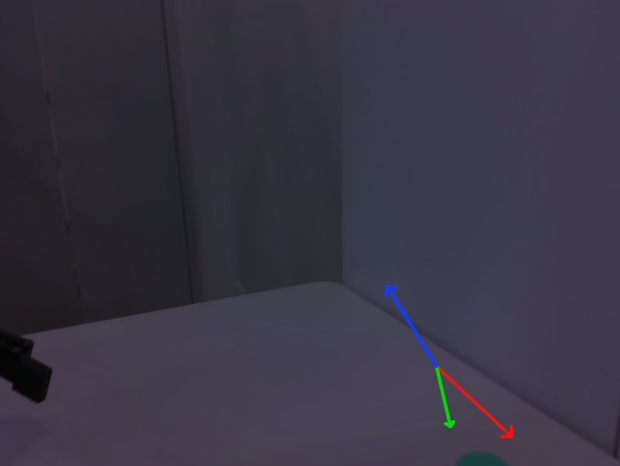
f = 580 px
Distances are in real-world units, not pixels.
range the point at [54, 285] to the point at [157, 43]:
2 feet
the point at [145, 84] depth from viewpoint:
5 feet
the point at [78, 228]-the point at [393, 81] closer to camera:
the point at [393, 81]
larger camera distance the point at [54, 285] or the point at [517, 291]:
the point at [54, 285]
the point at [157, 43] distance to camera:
4 feet
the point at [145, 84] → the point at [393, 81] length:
3 feet
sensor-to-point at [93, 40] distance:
4 feet
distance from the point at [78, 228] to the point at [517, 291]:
4 feet
